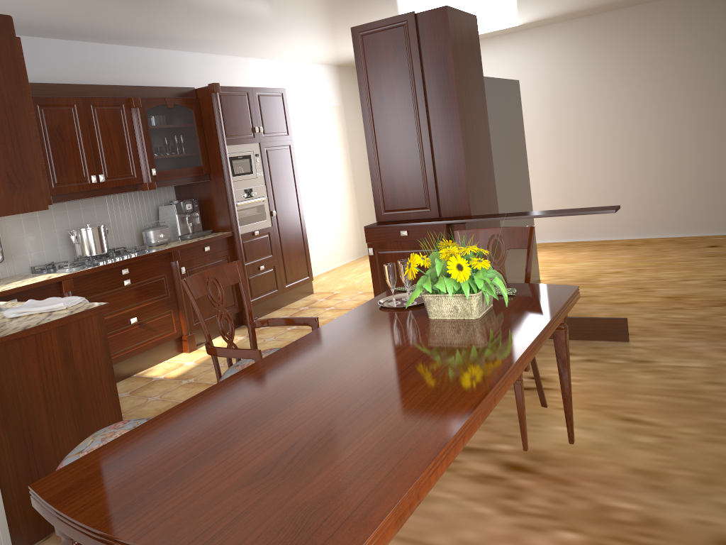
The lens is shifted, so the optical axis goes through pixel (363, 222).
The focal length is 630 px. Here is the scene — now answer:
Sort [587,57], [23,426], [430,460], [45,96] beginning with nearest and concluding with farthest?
1. [430,460]
2. [23,426]
3. [45,96]
4. [587,57]

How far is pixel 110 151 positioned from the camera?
4.43 metres

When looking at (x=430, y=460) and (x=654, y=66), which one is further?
(x=654, y=66)

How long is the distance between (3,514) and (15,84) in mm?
1619

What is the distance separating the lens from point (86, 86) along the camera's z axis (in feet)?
14.1

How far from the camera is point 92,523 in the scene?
1059 mm

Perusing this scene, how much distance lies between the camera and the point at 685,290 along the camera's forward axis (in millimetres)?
4637

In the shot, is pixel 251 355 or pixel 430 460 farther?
pixel 251 355

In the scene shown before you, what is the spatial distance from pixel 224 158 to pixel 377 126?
143 centimetres

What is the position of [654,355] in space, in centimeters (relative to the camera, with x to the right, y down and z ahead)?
(161, 74, 347)

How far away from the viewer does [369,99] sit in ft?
14.7

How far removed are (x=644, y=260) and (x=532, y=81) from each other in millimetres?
2505

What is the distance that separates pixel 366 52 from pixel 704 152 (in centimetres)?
405

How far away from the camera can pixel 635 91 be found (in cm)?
665

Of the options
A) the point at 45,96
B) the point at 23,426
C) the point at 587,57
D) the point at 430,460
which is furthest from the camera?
the point at 587,57

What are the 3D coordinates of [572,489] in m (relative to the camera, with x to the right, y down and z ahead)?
(0.77, 0.98, 2.30)

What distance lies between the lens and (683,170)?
6.55 m

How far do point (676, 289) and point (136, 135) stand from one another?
418 centimetres

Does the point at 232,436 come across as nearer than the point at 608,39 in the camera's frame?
Yes

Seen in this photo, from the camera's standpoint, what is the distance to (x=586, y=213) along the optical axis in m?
3.67

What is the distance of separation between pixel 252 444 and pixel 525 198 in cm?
443

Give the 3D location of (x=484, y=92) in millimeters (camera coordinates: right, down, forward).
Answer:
(895, -954, 4615)

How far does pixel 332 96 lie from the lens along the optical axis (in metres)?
7.78
